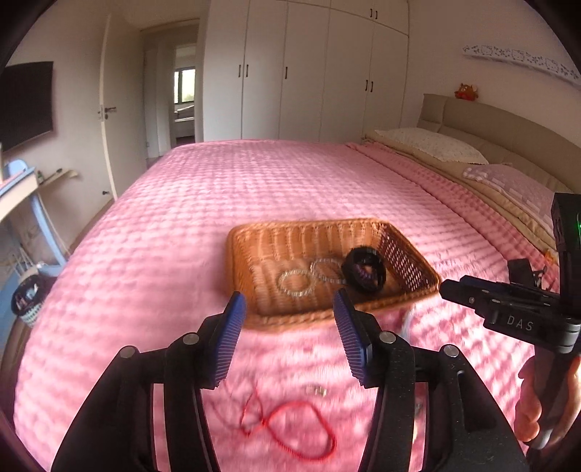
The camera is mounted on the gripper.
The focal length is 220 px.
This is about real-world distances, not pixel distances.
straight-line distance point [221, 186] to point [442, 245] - 62.8 cm.
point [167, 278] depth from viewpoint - 31.4 cm.
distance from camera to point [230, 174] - 71.9 cm.
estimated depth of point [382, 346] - 7.2 cm.
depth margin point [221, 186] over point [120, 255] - 28.5 cm.
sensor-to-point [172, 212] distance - 48.5 cm.
